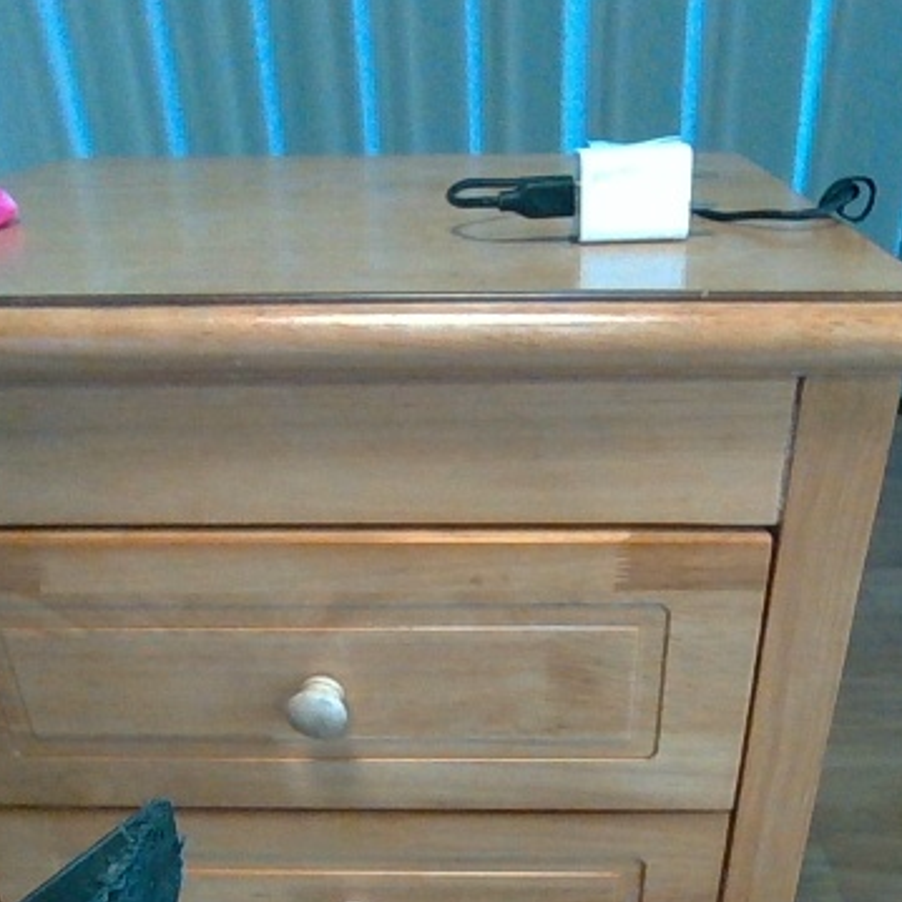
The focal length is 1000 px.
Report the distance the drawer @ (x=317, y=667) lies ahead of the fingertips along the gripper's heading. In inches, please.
Still 11.3 inches.

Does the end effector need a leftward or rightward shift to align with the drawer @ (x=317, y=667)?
Going by the photo, left.

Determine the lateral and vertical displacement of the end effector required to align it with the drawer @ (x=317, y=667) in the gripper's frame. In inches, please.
The gripper should go 3.4 inches to the left and 6.8 inches down.

